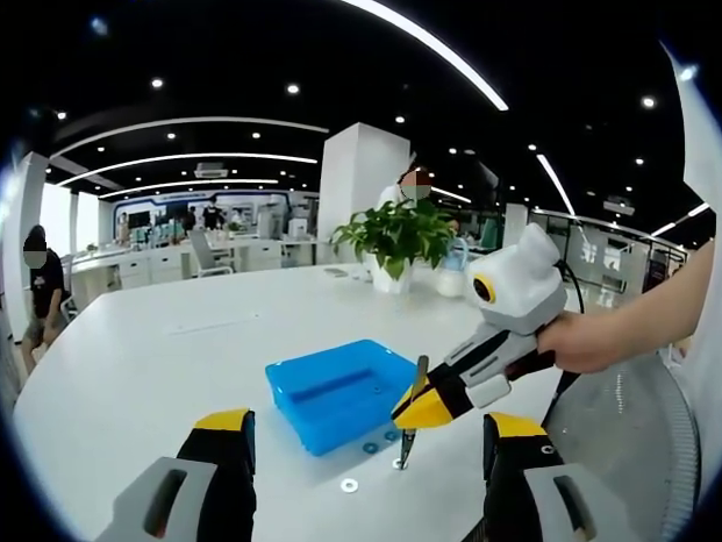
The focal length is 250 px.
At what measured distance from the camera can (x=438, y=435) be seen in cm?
22.8

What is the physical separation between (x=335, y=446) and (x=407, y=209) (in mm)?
708

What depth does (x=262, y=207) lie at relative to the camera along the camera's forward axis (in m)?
5.00

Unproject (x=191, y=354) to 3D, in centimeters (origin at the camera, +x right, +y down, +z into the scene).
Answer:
(-31.8, 14.4, 35.6)

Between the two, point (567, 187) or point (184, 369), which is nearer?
point (184, 369)

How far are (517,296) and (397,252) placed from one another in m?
0.59

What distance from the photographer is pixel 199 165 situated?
4.11 m

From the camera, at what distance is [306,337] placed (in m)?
0.47

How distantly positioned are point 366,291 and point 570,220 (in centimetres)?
558.2

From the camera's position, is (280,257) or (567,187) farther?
(567,187)

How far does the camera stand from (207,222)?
436.2 cm

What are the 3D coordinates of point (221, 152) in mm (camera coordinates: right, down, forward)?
(-2632, -2298, 3712)

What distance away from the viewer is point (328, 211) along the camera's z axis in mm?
3483

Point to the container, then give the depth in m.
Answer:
[334,389], 0.310 m

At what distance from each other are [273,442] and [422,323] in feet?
1.47

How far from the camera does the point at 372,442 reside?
222 mm

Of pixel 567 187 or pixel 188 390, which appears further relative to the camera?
pixel 567 187

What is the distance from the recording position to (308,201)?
17.450 feet
